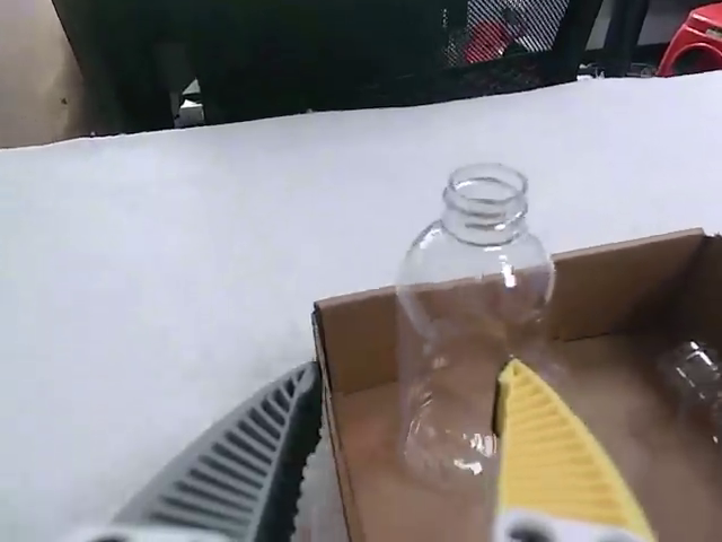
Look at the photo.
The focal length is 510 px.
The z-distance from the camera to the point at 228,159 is 34.4 centimeters.
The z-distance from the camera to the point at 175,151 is 35.5 centimeters.
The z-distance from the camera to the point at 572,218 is 28.3 centimeters.
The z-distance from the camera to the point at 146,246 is 27.9 centimeters.
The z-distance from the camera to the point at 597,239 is 26.9 centimeters.
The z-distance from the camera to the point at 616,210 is 28.7 centimeters.
